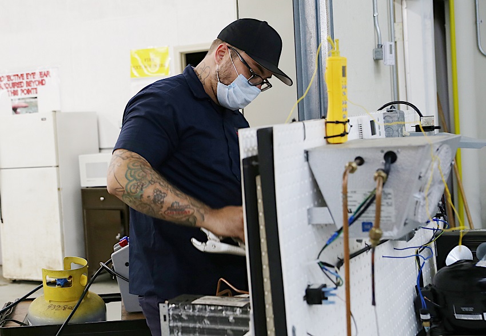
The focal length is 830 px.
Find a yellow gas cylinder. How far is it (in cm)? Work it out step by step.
Position in the image: (66, 297)
Opposite edges: (27, 316), (85, 287)
Apparent size = √((85 - 27)² + (316 - 287)²) = 65 px
Actual size ≈ 21.5 cm
Distance = focal length · actual size / apparent size = 830 · 21.5 / 65 = 274.5 cm
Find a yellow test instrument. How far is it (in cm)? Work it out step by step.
Position in the image: (337, 96)
Opposite edges: (335, 40), (338, 142)
Apparent size = √((338 - 335)² + (142 - 40)²) = 102 px
Actual size ≈ 23.5 cm
Distance = focal length · actual size / apparent size = 830 · 23.5 / 102 = 191.2 cm
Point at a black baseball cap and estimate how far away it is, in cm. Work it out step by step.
Position in the image: (257, 43)
Opposite edges: (231, 22), (291, 80)
Apparent size = √((291 - 231)² + (80 - 22)²) = 83 px
Actual size ≈ 24.8 cm
Distance = focal length · actual size / apparent size = 830 · 24.8 / 83 = 248.0 cm
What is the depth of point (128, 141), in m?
2.12
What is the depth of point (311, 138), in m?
1.85
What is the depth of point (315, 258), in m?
1.82
